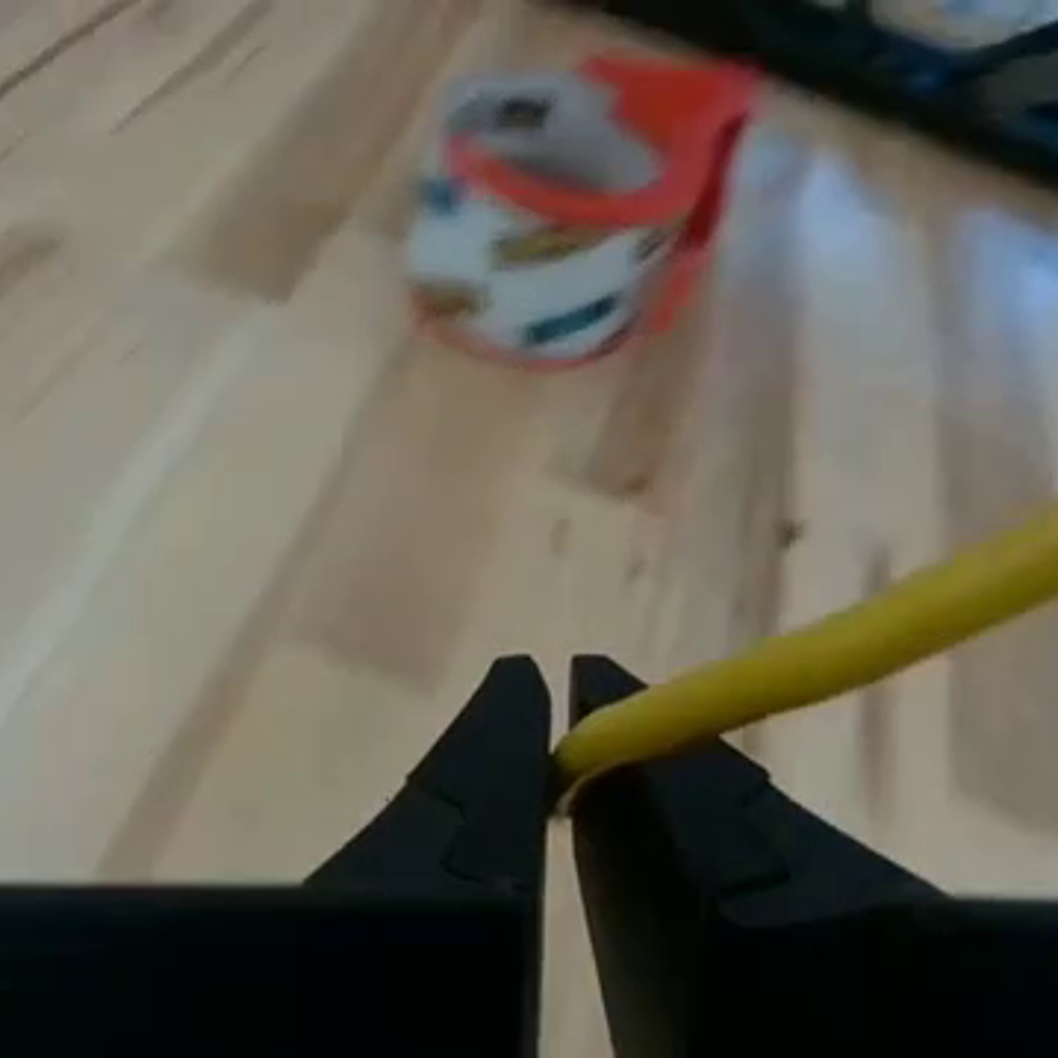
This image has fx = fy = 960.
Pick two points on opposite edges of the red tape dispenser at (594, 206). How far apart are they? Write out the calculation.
Real size ~ 9.2 cm
Endpoints: (424, 164), (710, 235)
Apparent size = sqrt((710 - 424)**2 + (235 - 164)**2) = 295 px
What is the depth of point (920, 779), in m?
0.245
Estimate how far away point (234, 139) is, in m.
0.347
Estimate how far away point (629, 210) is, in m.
0.269
